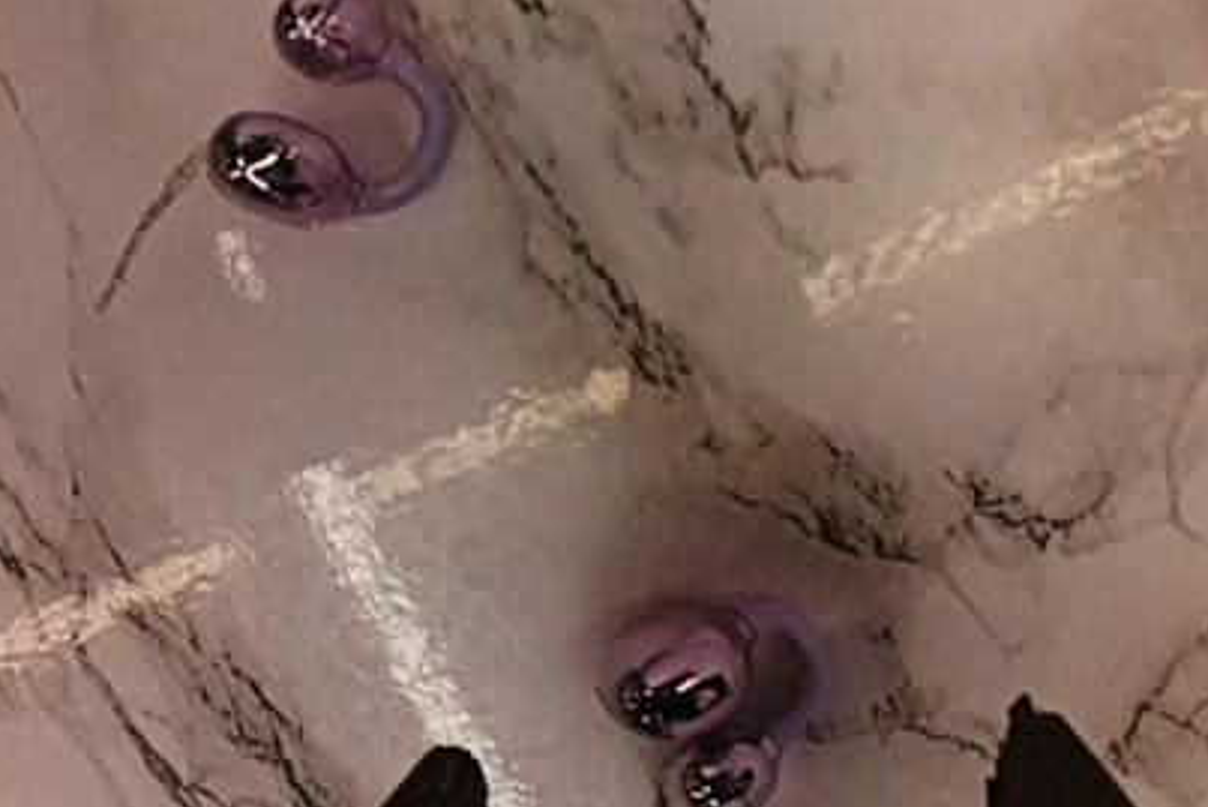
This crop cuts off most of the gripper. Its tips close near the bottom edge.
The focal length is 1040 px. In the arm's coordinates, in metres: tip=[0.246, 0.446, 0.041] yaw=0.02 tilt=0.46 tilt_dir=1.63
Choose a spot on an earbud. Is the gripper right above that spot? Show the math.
Earbud: pixel (717, 670)
Going straight down, the gripper lands at: (723, 711)
Gap right in the image ≈ -0.001 m
Gap up in the image ≈ 0.005 m
Image right, in the arm's axes = (cos(yaw), sin(yaw)) = (cos(0.02), sin(0.02)) = (1.000, 0.020)
Image up, in the arm's axes = (-sin(yaw), cos(yaw)) = (-0.020, 1.000)
Move = gap right × image right + gap up × image up = -0.001 × (1.000, 0.020) + 0.005 × (-0.020, 1.000) = (-0.001, 0.005) m
Goal = tip + move = (0.246, 0.446) + (-0.001, 0.005) = (0.245, 0.451) m
Distance to move = √((-0.001)² + 0.005²) = 0.005 m
Lined up (within 0.02 m)? 0.005 < 0.02, so yes
